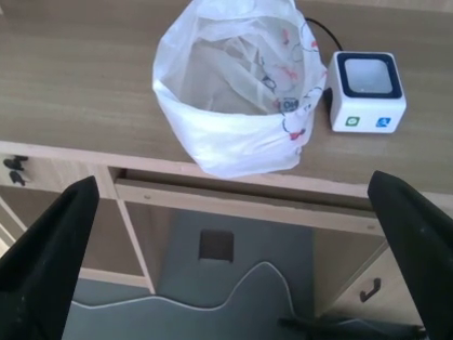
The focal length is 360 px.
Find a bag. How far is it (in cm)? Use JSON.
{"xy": [240, 70], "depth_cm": 59.2}
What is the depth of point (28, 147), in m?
0.521
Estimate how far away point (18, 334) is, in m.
0.077
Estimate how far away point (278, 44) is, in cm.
59.7
